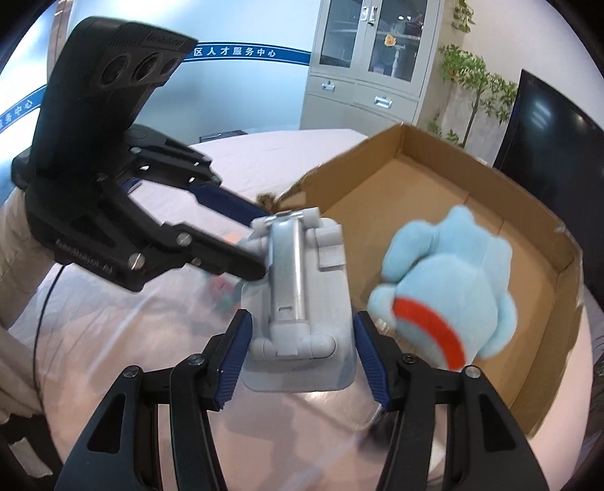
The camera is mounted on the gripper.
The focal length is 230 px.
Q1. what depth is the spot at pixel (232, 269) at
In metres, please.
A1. Estimated at 0.117 metres.

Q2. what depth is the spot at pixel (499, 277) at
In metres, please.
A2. Estimated at 0.177 metres.

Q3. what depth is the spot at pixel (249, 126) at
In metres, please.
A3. Estimated at 1.484 metres.

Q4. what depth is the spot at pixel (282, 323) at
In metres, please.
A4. Estimated at 0.111 metres.

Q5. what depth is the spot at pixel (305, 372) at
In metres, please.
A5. Estimated at 0.109 metres.

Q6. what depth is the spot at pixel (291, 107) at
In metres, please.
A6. Estimated at 1.464 metres.

